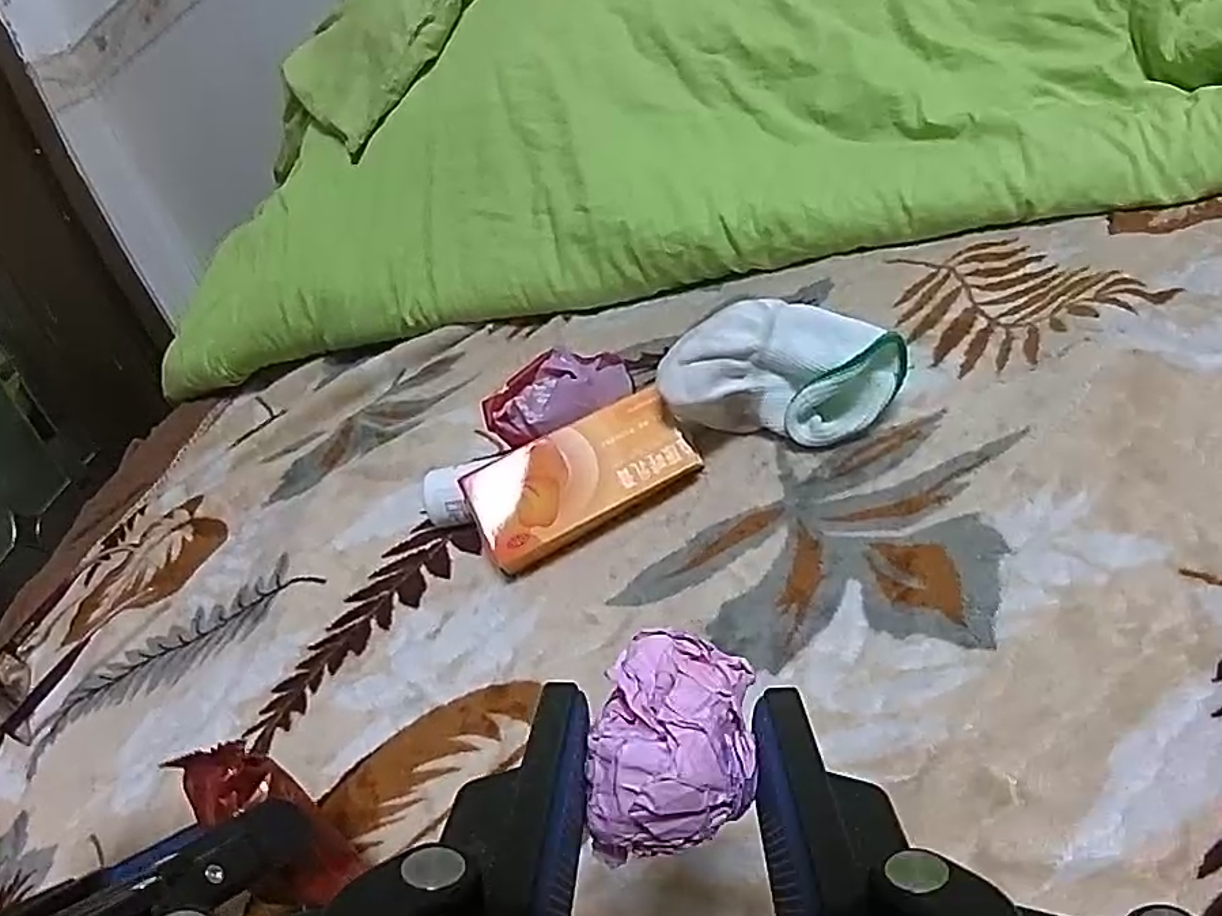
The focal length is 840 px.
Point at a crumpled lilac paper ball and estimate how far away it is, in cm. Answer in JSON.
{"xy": [673, 763], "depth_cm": 11.5}
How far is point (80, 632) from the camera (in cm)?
48.1
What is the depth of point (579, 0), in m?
0.597
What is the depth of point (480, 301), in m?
0.606
